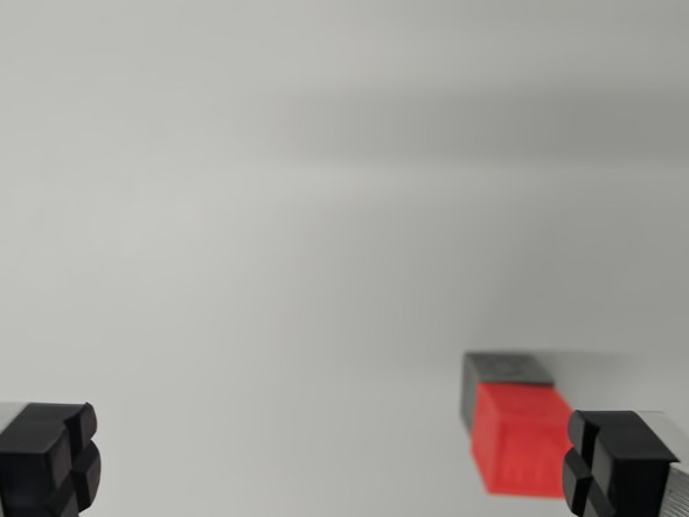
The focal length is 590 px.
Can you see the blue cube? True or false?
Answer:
false
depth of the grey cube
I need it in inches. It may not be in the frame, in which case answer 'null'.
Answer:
17.3 inches
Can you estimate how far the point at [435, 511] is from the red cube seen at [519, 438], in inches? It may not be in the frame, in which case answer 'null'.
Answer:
6.4 inches
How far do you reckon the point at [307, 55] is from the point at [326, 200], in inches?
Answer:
4.1 inches
